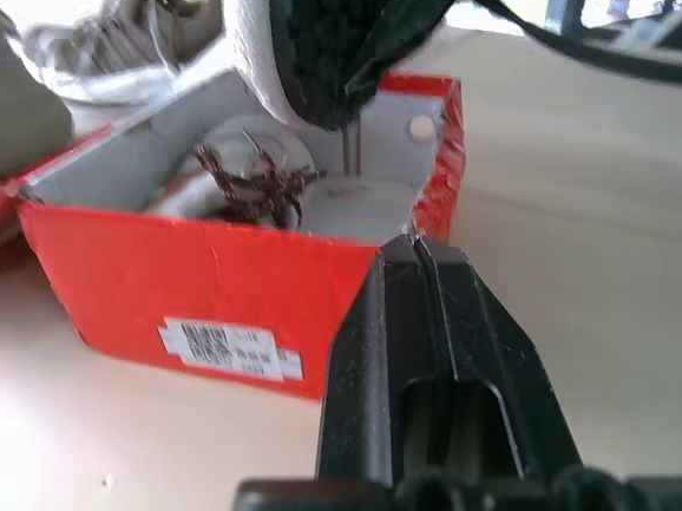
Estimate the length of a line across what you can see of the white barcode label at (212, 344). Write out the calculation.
Actual span ≈ 4.8 cm
Endpoints: (160, 336), (279, 356)
Apparent span = sqrt((279 - 160)^2 + (356 - 336)^2) = 121 px
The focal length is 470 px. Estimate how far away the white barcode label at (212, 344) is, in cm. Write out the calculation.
Depth = focal length * actual span / apparent span = 470 * 4.8 / 121 = 18.6 cm
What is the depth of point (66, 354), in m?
0.197
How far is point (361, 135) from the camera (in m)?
0.296
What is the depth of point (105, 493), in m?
0.151
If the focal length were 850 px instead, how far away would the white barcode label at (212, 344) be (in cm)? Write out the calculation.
Depth = focal length * actual span / apparent span = 850 * 4.8 / 121 = 33.7 cm
